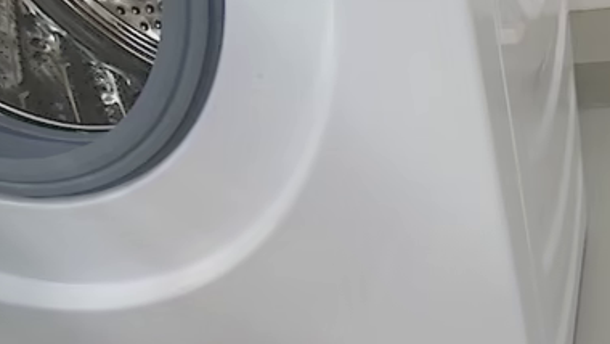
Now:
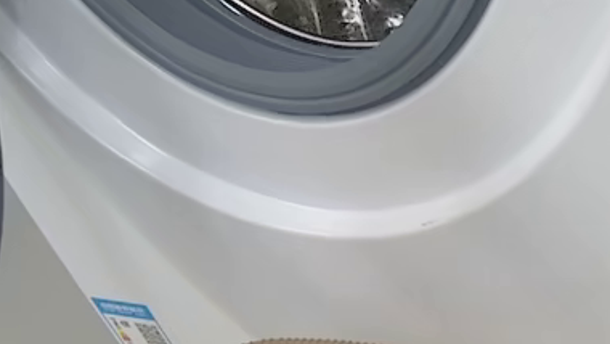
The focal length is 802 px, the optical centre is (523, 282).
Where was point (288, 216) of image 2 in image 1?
[48, 294]
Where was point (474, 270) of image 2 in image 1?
[235, 327]
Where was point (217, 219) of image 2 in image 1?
out of view
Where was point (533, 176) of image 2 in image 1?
[273, 235]
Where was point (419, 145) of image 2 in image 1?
[168, 216]
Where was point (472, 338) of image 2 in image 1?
out of view
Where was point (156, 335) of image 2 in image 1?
out of view
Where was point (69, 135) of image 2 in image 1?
out of view
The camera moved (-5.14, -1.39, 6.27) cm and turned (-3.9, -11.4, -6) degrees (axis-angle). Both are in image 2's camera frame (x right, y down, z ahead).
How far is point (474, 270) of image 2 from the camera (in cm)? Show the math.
Same point in image 1: (235, 327)
Lens distortion: small
Without the rotation = (235, 327) rotated by (3.9, 11.4, 6) degrees = (405, 251)
Disparity in x = 405 − 474 = -69 px
Pixels from centre = 405 − 523 = -118 px
Depth = (focal length × move right − pixels from centre × move ahead) ÷ disparity = (802 × (-5.14) − (-118) × 6.27) ÷ (-69) = (-4122.28 − (-739.86)) ÷ (-69) = -3382.42 ÷ (-69) = 49.0 cm
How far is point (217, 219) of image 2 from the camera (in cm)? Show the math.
Same point in image 1: out of view, so can't triangulate
Depth by eye ≈ 53.7 cm
